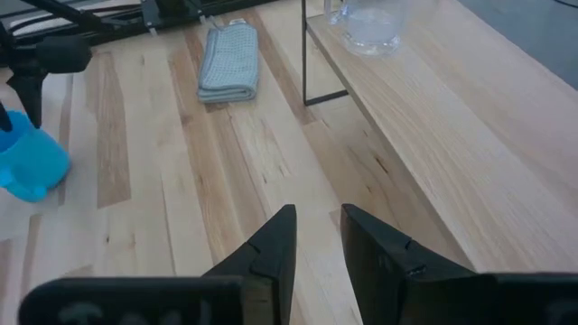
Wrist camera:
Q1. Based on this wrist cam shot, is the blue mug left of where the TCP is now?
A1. Yes.

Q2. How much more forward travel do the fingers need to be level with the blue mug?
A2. Approx. 26.2 centimetres.

